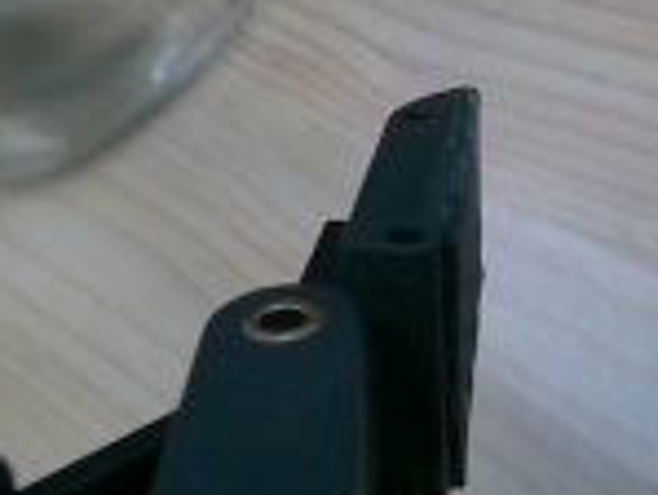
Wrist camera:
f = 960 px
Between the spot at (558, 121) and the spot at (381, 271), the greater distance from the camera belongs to the spot at (558, 121).
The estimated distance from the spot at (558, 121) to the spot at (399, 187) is 14.8 cm.
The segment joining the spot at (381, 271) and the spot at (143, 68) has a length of 19.1 cm.
